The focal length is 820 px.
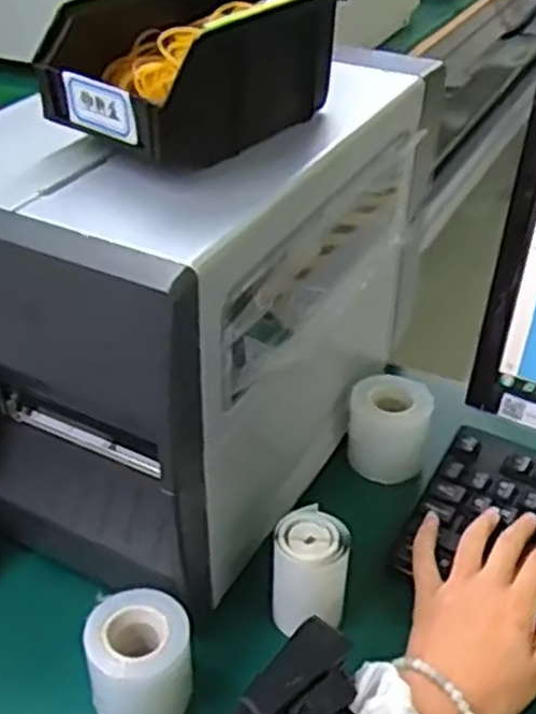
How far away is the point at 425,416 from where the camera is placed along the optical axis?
62.8cm

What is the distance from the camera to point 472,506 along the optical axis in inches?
23.04

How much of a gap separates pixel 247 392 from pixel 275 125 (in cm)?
16.7

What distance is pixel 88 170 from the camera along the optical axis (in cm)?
46.2

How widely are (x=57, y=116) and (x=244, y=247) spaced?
0.486 feet

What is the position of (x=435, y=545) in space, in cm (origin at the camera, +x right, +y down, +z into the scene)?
(11.1, 12.5, 54.6)

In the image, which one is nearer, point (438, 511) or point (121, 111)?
point (121, 111)

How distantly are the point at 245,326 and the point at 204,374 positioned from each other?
3.5cm

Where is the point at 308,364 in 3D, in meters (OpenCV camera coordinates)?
(0.028, 0.005, 0.561)

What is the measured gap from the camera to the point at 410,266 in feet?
2.39

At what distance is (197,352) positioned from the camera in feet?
1.34

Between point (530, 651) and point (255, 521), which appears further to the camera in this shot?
point (255, 521)

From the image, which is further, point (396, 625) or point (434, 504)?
point (434, 504)

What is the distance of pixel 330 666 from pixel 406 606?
11.8 cm

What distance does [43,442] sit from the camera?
0.53 meters

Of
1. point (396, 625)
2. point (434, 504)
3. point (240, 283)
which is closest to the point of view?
point (240, 283)

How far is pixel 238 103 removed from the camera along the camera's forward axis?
46.7 cm

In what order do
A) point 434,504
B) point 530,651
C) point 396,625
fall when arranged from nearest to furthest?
point 530,651 < point 396,625 < point 434,504

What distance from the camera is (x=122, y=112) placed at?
0.44 metres

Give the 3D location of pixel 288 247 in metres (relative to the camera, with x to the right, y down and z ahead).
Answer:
(0.012, -0.063, 0.476)

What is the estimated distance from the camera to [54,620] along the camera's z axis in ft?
1.82

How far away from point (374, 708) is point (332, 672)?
0.03 meters

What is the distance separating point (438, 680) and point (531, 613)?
0.251 ft
